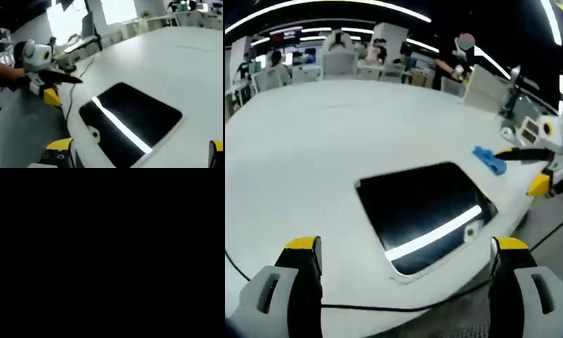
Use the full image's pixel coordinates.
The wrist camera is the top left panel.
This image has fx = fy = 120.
Question: In this picture, how far from the camera is the spot at (214,101)? [cm]
Answer: 17.6 cm

Question: What's the depth of the spot at (154,144) in this frame? [cm]
Answer: 16.3 cm

Question: Tell me the distance from the camera to the spot at (51,18). [cm]
Answer: 371.5 cm

Question: Can you tell how far the spot at (66,15) is from the camera? [cm]
Answer: 391.2 cm

Question: Looking at this photo, is the spot at (130,165) or the spot at (104,120) farther from where the picture was taken?
Answer: The spot at (104,120)

Question: How far is the spot at (101,87) from where the picture was taken? [cm]
Answer: 39.6 cm

Question: Give an estimate of the distance between the spot at (130,165) and the spot at (154,144). [cm]
Answer: 5.2 cm

Question: How far does the spot at (101,87) sit from the spot at (66,15)? [cm]
Answer: 487.6 cm

